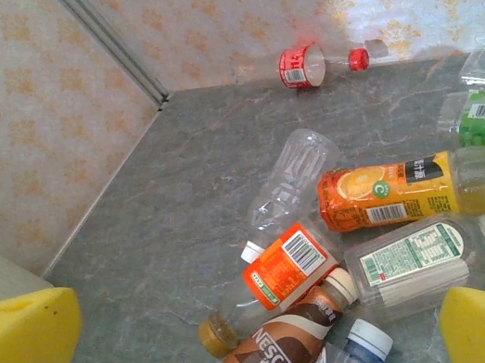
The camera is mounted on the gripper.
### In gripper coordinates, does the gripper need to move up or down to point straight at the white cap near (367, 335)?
Down

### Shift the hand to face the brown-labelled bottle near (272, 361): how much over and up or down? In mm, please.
Right 10 millimetres, then down 194 millimetres

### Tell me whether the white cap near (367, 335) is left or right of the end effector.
Right

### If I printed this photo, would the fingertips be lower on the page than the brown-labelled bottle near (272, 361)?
No

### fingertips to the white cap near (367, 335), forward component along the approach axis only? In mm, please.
126 millimetres

